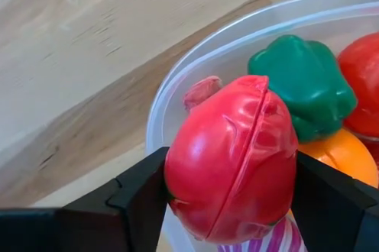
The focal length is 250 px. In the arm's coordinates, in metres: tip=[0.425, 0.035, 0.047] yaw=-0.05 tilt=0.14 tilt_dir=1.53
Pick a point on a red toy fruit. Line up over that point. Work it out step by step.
Red toy fruit: at (234, 160)
Spot straight below the gripper: (230, 159)
Error right in the picture ≈ -0.003 m
Error up in the picture ≈ 0.013 m
Picture right, in the arm's axes = (cos(yaw), sin(yaw)) = (cos(-0.05), sin(-0.05)) = (0.999, -0.050)
Picture up, in the arm's axes = (-sin(yaw), cos(yaw)) = (0.050, 0.999)
Move = error right * picture right + error up * picture up = -0.003 * (0.999, -0.050) + 0.013 * (0.050, 0.999) = (-0.002, 0.013) m
Goal = tip + move = (0.425, 0.035) + (-0.002, 0.013) = (0.423, 0.048) m
Length of the move = sqrt((-0.002)^2 + 0.013^2) = 0.013 m
Lined up already (within 0.02 m)? 0.013 < 0.02, so yes
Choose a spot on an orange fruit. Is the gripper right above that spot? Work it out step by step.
Orange fruit: at (341, 156)
Spot straight below the gripper: (230, 159)
Error right in the picture ≈ 0.050 m
Error up in the picture ≈ 0.001 m
Picture right, in the arm's axes = (cos(yaw), sin(yaw)) = (cos(-0.05), sin(-0.05)) = (0.999, -0.050)
Picture up, in the arm's axes = (-sin(yaw), cos(yaw)) = (0.050, 0.999)
Move = error right * picture right + error up * picture up = 0.050 * (0.999, -0.050) + 0.001 * (0.050, 0.999) = (0.050, -0.002) m
Goal = tip + move = (0.425, 0.035) + (0.050, -0.002) = (0.475, 0.033) m
Length of the move = sqrt(0.050^2 + (-0.002)^2) = 0.050 m
Lined up (within 0.02 m)? 0.050 >= 0.02, so no
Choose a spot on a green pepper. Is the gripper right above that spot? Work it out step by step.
Green pepper: at (306, 84)
Spot straight below the gripper: (230, 159)
Error right in the picture ≈ 0.031 m
Error up in the picture ≈ 0.033 m
Picture right, in the arm's axes = (cos(yaw), sin(yaw)) = (cos(-0.05), sin(-0.05)) = (0.999, -0.050)
Picture up, in the arm's axes = (-sin(yaw), cos(yaw)) = (0.050, 0.999)
Move = error right * picture right + error up * picture up = 0.031 * (0.999, -0.050) + 0.033 * (0.050, 0.999) = (0.033, 0.031) m
Goal = tip + move = (0.425, 0.035) + (0.033, 0.031) = (0.458, 0.066) m
Length of the move = sqrt(0.033^2 + 0.031^2) = 0.045 m
Lined up (within 0.02 m)? 0.045 >= 0.02, so no
